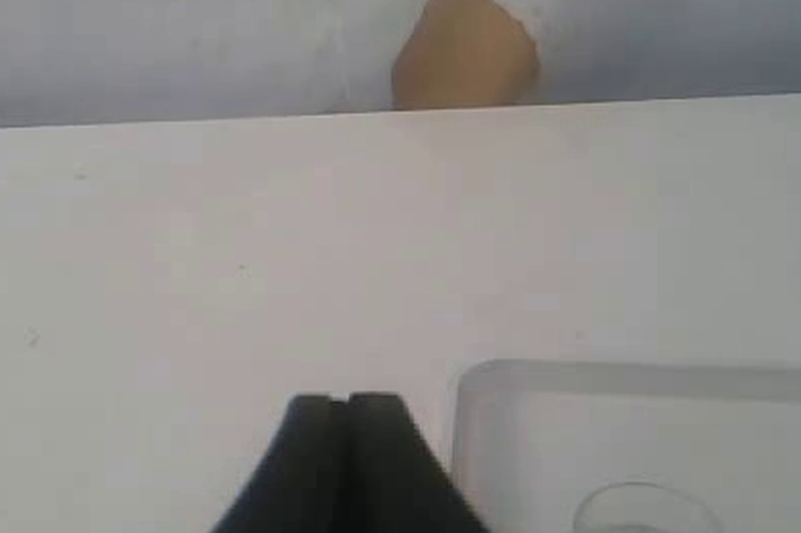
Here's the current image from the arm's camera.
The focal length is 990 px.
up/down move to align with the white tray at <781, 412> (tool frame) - down 6.2 inches
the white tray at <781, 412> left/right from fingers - right 7.1 inches
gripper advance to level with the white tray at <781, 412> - 9.8 inches
